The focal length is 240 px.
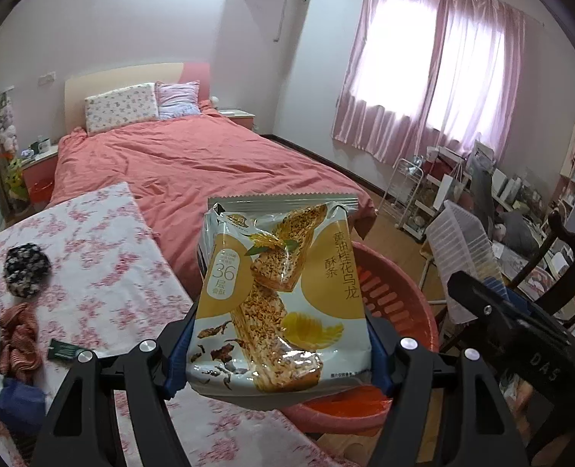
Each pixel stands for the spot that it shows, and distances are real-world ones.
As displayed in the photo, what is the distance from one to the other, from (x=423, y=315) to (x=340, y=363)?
11.05 inches

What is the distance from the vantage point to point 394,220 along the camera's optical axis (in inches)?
79.47

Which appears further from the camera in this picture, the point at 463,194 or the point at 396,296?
the point at 463,194

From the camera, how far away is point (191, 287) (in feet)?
1.95

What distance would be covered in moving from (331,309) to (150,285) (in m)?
0.21

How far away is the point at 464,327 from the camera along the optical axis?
677mm

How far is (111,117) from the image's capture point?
1352 mm

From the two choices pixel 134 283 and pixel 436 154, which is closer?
pixel 134 283

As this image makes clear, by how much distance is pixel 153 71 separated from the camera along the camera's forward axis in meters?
1.52

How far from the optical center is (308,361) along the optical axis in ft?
0.25

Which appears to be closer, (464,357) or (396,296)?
(464,357)

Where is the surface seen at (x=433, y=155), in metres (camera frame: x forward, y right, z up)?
(1.489, 1.124, 0.601)

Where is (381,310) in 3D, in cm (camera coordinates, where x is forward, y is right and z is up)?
(36.4, 16.1, -13.0)

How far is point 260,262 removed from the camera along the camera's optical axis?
0.367ft

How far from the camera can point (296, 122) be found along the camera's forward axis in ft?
9.34

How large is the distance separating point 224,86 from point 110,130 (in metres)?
1.40

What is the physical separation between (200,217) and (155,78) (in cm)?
188.3

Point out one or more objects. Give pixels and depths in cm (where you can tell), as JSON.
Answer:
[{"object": "clear tray", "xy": [460, 249]}, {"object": "red bin", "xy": [398, 294], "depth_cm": 33.5}, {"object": "striped cloth", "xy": [17, 340]}, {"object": "small dark packet", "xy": [65, 350]}, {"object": "pink floral cloth", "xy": [101, 264], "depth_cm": 22.0}]
